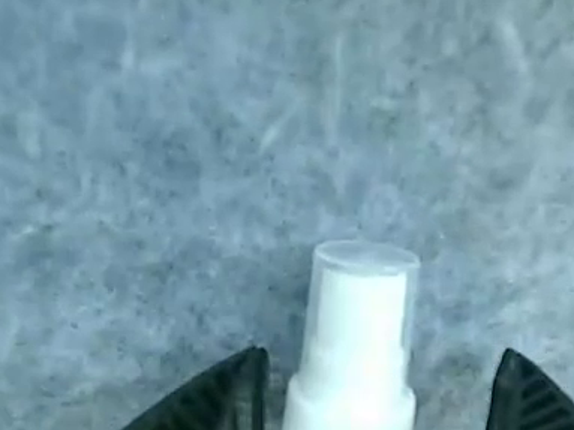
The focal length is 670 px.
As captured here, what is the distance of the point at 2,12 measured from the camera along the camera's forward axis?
11.2 centimetres

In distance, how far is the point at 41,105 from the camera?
11.5 centimetres

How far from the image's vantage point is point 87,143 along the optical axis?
0.381ft

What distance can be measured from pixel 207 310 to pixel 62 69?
47mm

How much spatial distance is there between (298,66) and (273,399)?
0.061m

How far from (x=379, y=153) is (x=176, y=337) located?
4.9 cm

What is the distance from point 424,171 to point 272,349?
0.042 meters

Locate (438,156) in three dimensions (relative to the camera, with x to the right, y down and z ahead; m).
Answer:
(0.026, -0.010, 0.115)

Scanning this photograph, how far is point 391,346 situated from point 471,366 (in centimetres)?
2.7

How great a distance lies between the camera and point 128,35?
4.42 inches

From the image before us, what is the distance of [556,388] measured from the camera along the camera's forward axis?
0.106m

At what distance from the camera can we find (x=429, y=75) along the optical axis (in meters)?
0.112

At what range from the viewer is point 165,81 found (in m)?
0.114

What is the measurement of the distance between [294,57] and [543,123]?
4.3 centimetres

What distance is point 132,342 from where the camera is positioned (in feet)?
0.404

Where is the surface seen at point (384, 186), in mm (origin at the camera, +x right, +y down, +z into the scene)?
(17, -5, 116)

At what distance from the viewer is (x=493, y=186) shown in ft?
0.380

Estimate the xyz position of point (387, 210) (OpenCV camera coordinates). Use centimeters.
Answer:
(1.8, -0.1, 11.7)
